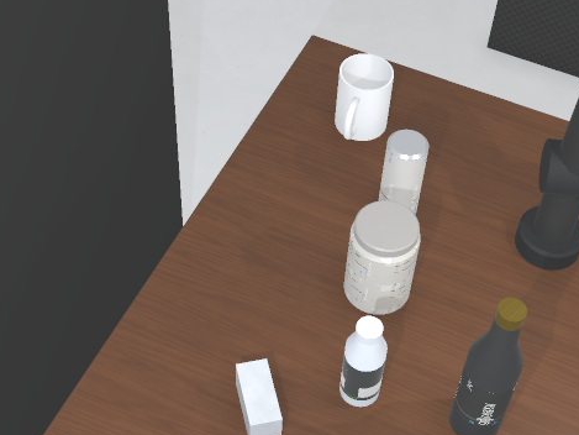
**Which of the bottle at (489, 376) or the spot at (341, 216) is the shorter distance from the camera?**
The bottle at (489, 376) is nearer.

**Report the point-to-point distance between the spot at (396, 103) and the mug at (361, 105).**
About 0.12 metres, straight-line.

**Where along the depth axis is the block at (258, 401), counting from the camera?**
Looks like 1.23 metres.

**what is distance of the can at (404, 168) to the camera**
Somewhere near 1.37 metres.

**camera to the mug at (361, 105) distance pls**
1.50 metres or so.

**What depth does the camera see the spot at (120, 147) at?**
Estimated at 1.82 metres.

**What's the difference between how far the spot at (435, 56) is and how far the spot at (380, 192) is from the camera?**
By about 1.49 metres.

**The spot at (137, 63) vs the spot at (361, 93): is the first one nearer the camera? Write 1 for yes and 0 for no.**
0

